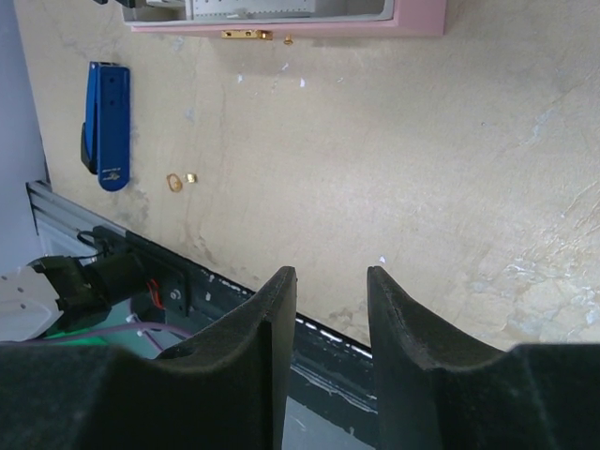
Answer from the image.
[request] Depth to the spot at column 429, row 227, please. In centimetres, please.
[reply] 31.5 cm
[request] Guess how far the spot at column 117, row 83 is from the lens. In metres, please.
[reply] 0.478 m
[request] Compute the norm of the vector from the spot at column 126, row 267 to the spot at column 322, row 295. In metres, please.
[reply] 0.286 m
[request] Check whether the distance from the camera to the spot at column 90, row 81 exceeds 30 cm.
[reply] yep
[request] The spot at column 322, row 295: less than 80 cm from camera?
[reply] yep
